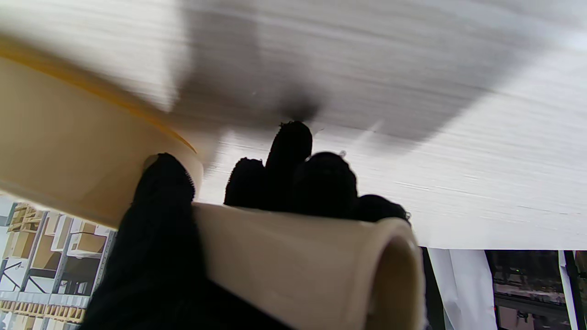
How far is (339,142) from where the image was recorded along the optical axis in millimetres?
125

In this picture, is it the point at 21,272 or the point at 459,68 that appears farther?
the point at 21,272

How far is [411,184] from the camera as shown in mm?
172

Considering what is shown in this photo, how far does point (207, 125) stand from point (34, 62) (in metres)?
0.065

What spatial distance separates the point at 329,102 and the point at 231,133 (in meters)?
0.060

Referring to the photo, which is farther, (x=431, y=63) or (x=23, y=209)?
(x=23, y=209)

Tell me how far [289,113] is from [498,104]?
0.237ft

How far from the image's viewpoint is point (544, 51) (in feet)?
0.196

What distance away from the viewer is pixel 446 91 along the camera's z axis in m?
0.079

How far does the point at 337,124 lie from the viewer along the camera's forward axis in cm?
10.8

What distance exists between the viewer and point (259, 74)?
0.274 feet

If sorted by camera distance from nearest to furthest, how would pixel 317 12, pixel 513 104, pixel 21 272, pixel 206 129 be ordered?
pixel 317 12 < pixel 513 104 < pixel 206 129 < pixel 21 272

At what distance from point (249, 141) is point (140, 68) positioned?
6.3 centimetres

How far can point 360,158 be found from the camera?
14.1 centimetres

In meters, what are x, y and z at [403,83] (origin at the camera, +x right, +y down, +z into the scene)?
(0.037, -0.027, 0.078)

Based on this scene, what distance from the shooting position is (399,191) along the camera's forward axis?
193 mm

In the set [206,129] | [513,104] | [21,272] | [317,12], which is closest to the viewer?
[317,12]

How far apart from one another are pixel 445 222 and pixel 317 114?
265 millimetres

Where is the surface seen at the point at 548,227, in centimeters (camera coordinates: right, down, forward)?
(26.1, 5.6, 24.3)

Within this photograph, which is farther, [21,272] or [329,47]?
[21,272]

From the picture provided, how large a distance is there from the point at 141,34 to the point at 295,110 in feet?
0.186

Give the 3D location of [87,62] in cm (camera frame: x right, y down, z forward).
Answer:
(-7.2, -3.9, 9.0)

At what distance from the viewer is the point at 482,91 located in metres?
0.077
